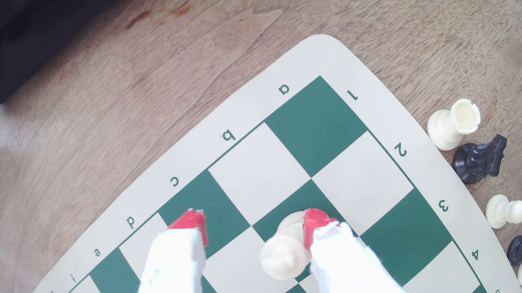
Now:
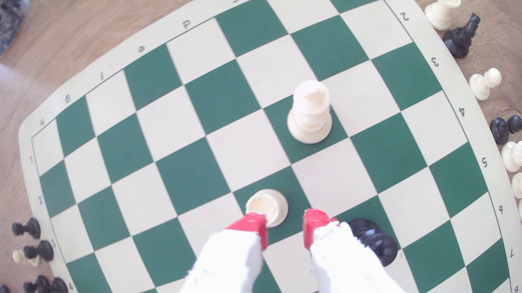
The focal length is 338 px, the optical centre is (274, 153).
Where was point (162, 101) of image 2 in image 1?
out of view
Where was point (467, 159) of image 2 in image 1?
out of view
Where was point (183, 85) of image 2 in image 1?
out of view
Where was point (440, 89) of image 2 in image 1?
[449, 239]
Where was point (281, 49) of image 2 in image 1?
[244, 249]
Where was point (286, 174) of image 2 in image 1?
out of view
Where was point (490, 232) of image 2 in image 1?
out of view
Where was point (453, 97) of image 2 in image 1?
[465, 242]
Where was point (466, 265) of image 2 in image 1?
out of view
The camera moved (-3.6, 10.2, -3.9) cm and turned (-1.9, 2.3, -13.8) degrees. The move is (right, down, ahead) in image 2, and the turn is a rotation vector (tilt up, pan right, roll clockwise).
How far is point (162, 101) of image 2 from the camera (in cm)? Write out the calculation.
Same point in image 1: out of view, so can't triangulate
Estimated depth ≈ 20.2 cm
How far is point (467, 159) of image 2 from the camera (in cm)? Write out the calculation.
Same point in image 1: out of view, so can't triangulate
Estimated depth ≈ 18.2 cm
